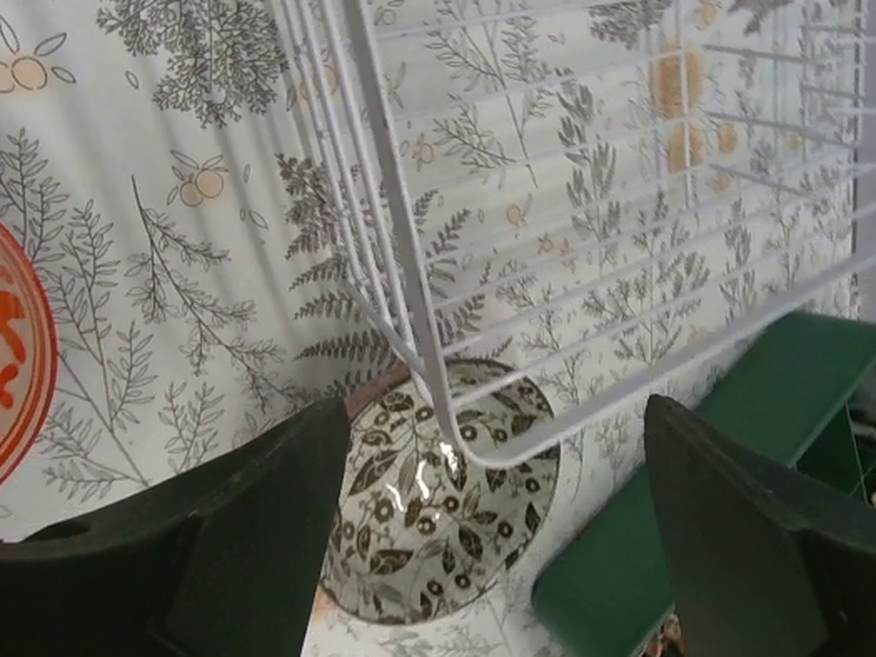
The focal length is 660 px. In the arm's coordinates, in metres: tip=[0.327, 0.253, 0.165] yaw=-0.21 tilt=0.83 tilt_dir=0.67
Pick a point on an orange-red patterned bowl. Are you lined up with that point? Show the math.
Orange-red patterned bowl: pixel (12, 359)
Going straight down, the gripper lands at: (422, 369)
Gap right in the picture ≈ -0.093 m
Gap up in the picture ≈ 0.001 m
Picture right, in the arm's axes = (cos(yaw), sin(yaw)) = (cos(-0.21), sin(-0.21)) = (0.978, -0.208)
Picture up, in the arm's axes = (-sin(yaw), cos(yaw)) = (0.208, 0.978)
Move = gap right × picture right + gap up × picture up = -0.093 × (0.978, -0.208) + 0.001 × (0.208, 0.978) = (-0.091, 0.020) m
Target = tip + move = (0.327, 0.253) + (-0.091, 0.020) = (0.236, 0.273) m
Distance to move = √((-0.091)² + 0.020²) = 0.093 m
Lined up (within 0.02 m)? 0.093 ≥ 0.02, so no
